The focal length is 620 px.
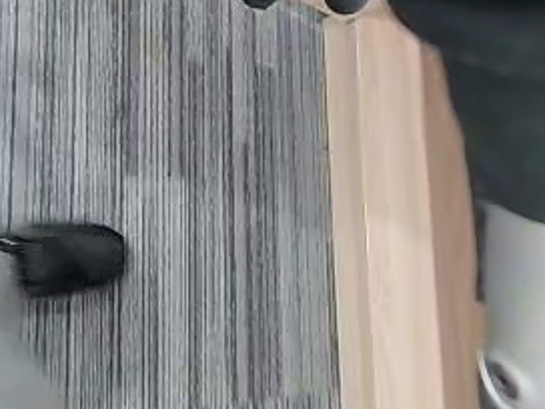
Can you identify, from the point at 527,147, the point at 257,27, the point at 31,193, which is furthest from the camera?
the point at 257,27

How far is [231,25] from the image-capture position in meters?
0.749

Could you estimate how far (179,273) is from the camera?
27.61 inches

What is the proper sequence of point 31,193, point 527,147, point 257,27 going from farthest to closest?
1. point 257,27
2. point 31,193
3. point 527,147

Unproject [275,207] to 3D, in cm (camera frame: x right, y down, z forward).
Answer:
(0.4, 0.2, 77.3)

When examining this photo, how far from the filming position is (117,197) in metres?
0.664

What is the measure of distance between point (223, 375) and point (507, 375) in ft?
2.178

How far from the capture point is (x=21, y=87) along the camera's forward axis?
2.012ft

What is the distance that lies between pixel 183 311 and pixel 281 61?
32.8 centimetres

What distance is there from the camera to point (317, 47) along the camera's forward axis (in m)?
0.816

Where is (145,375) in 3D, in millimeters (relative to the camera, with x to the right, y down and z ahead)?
(-133, 177, 674)

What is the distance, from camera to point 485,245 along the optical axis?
0.078 metres

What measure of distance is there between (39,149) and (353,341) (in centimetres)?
42.7

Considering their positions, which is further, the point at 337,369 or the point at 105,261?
the point at 337,369

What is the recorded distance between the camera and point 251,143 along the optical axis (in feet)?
2.488

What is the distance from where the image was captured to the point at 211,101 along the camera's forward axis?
2.396 ft

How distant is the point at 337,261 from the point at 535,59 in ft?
2.474

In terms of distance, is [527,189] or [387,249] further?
[387,249]

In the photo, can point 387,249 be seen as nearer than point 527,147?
No

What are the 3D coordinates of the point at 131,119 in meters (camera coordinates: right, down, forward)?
(-0.153, -0.094, 0.676)

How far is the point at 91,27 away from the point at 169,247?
0.254 m

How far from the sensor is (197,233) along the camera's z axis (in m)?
0.714

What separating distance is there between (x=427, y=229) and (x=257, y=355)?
26.2 centimetres
